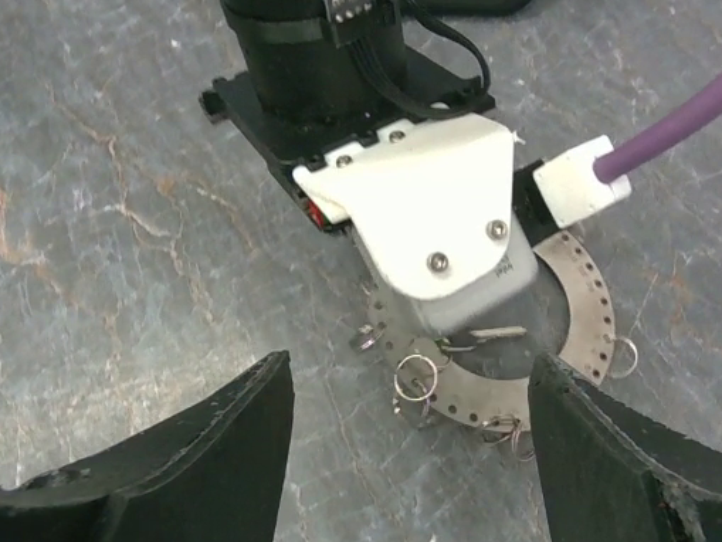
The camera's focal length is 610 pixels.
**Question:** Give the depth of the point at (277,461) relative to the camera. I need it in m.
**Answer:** 0.129 meters

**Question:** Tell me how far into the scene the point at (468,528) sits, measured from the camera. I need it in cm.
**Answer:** 29.0 centimeters

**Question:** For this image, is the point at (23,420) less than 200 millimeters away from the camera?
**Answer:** Nope

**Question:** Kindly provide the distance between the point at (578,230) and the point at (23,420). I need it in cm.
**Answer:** 31.4 centimeters

